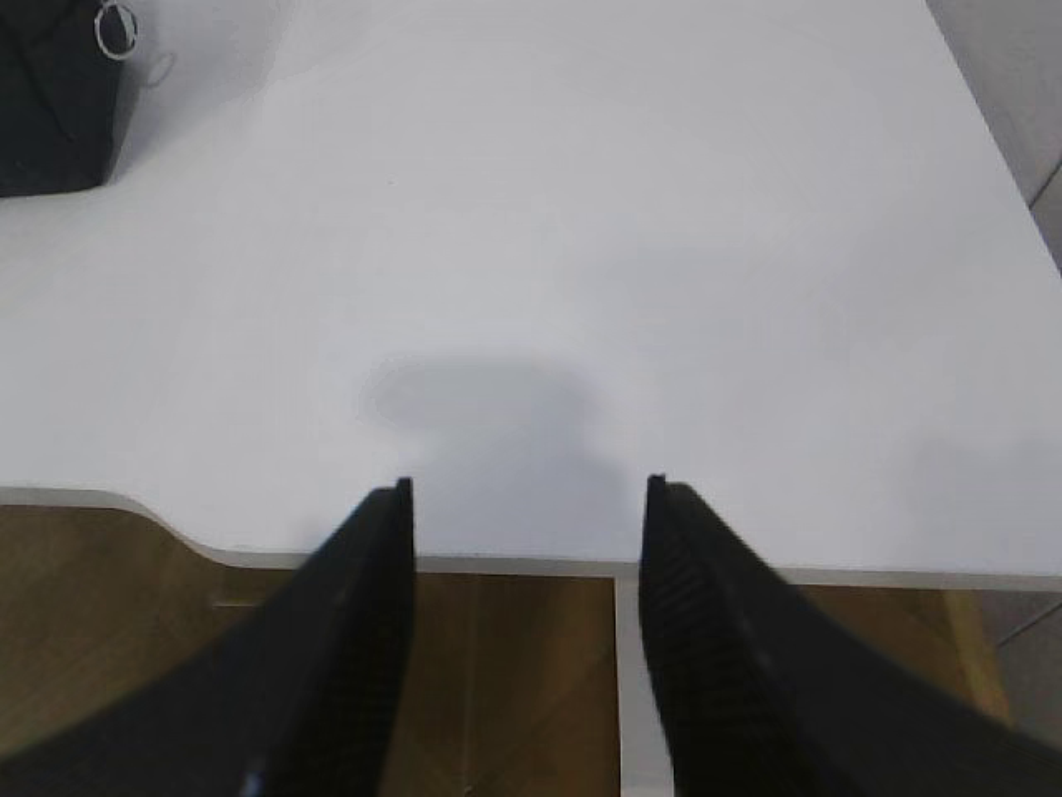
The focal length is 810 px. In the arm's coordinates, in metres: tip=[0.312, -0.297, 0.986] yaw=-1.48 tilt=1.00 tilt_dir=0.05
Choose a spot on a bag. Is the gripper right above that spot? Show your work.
Bag: at (63, 48)
Spot straight below the gripper: (484, 748)
Offset right in the image ≈ -0.213 m
Offset up in the image ≈ 0.316 m
Image right, in the arm's axes = (cos(yaw), sin(yaw)) = (cos(-1.48), sin(-1.48)) = (0.091, -0.996)
Image up, in the arm's axes = (-sin(yaw), cos(yaw)) = (0.996, 0.091)
Move = offset right × image right + offset up × image up = -0.213 × (0.091, -0.996) + 0.316 × (0.996, 0.091) = (0.295, 0.241) m
Goal = tip + move = (0.312, -0.297) + (0.295, 0.241) = (0.607, -0.056) m
Distance to move = √(0.295² + 0.241²) = 0.381 m
Lined up (within 0.02 m)? 0.381 ≥ 0.02, so no
